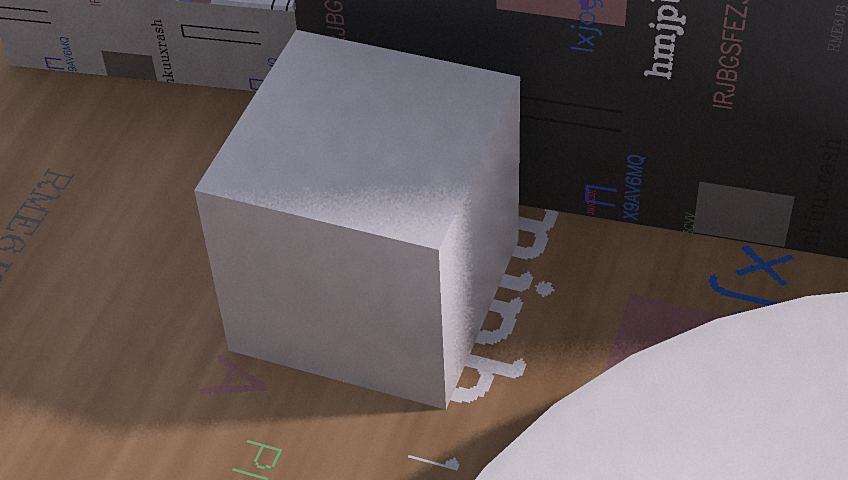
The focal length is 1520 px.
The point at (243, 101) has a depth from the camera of 15.2 inches.
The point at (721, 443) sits 11.5 inches from the camera.
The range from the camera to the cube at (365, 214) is 11.4 inches.
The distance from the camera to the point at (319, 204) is 11.4 inches.
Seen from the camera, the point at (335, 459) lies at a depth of 12.3 inches.
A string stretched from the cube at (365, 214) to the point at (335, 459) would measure 2.2 inches.
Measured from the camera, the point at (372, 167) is 11.7 inches away.
